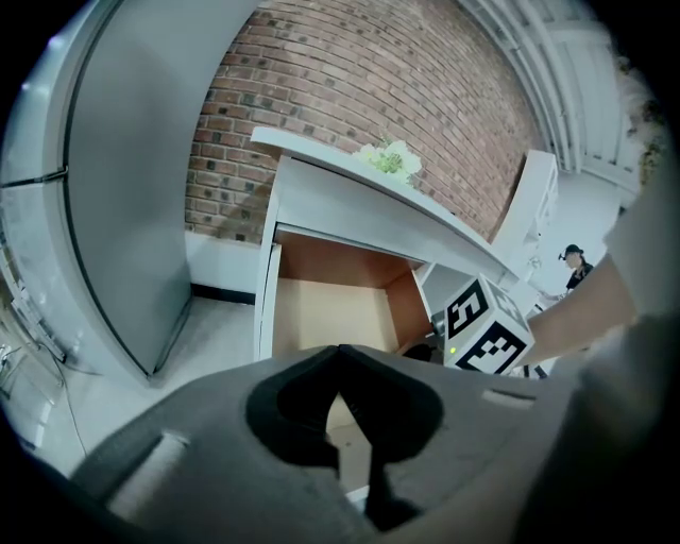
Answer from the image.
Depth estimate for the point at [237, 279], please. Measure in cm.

77.0

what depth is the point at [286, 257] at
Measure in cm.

26.0

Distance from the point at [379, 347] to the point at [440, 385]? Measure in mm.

310

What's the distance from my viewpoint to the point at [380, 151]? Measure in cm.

24.8

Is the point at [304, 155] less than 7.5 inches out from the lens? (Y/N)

Y

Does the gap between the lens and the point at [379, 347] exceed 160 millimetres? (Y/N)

Y

